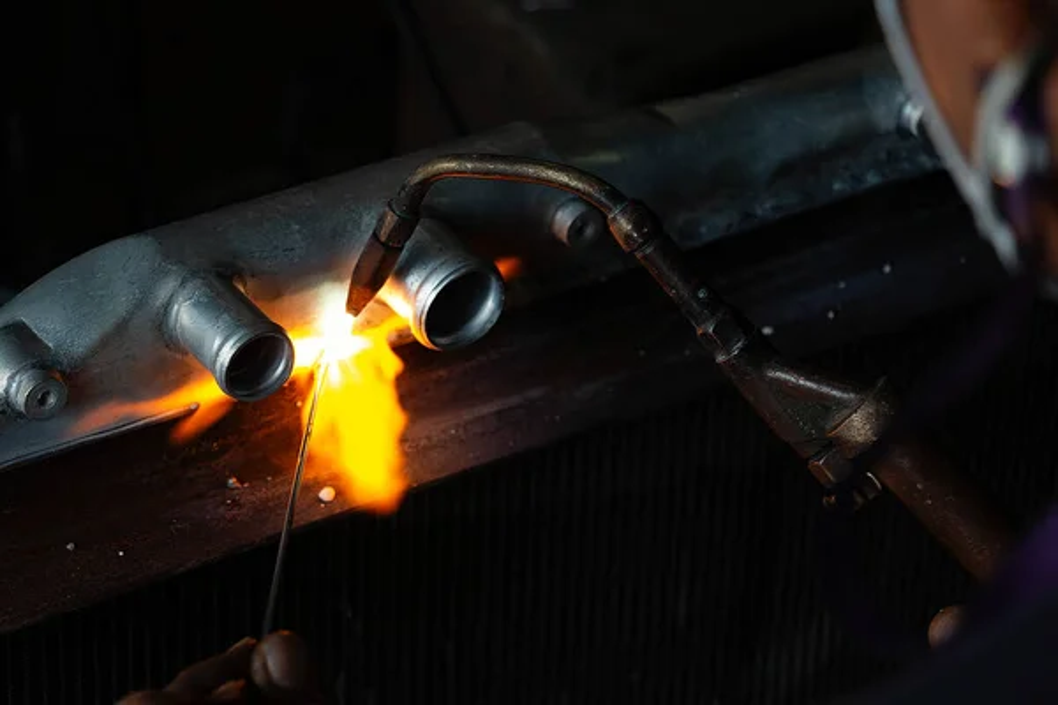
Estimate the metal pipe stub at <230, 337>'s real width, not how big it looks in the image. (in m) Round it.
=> 0.03
